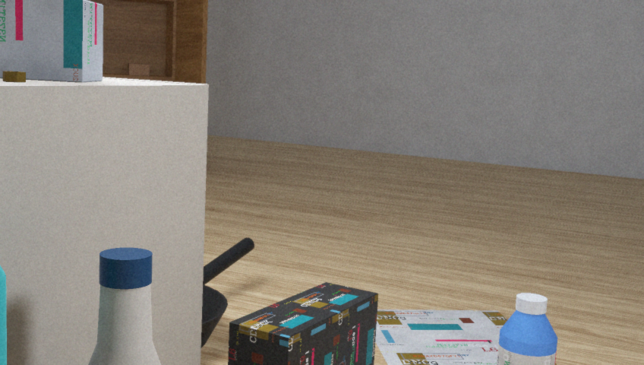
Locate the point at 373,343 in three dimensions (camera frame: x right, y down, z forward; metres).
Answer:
(0.056, 0.177, 0.861)

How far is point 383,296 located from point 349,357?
392 millimetres

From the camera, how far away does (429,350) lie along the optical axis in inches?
38.54

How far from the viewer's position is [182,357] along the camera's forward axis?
2.186 feet

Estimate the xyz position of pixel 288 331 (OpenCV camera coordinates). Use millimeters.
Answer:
(-31, 137, 720)

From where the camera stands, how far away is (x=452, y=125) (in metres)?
3.101

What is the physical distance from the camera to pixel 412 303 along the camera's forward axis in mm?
1170

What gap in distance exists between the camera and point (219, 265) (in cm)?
112.8

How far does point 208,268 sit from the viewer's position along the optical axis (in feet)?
3.638

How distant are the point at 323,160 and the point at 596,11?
1.123 metres

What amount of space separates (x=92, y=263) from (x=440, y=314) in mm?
681

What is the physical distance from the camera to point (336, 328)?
0.781 m

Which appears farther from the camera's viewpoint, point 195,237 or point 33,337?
point 195,237

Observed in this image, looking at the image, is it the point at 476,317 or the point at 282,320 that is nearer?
the point at 282,320

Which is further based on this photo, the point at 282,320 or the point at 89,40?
the point at 282,320

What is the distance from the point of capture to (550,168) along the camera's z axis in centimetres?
295.2

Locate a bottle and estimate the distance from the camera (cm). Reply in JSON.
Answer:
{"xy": [528, 334], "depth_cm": 76.7}

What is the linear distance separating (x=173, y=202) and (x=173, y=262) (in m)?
0.050
